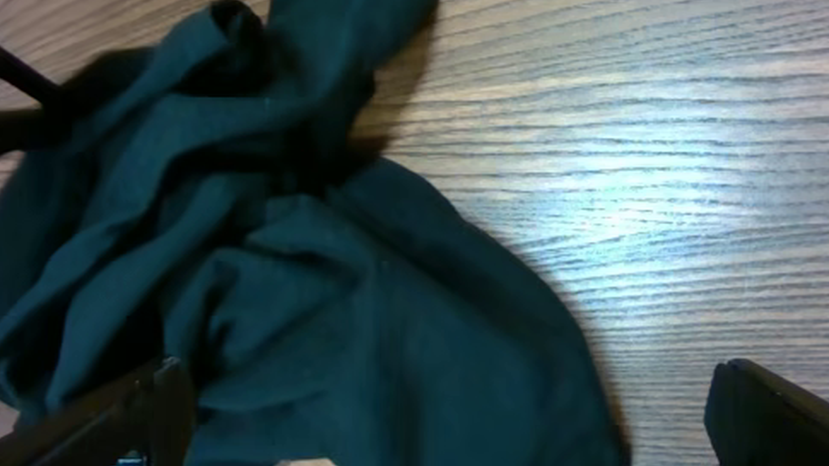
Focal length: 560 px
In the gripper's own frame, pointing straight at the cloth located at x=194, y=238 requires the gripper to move down.
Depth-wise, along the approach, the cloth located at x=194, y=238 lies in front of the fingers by 13.9 cm.
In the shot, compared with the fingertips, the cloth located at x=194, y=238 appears higher.
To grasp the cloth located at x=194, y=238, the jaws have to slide left.
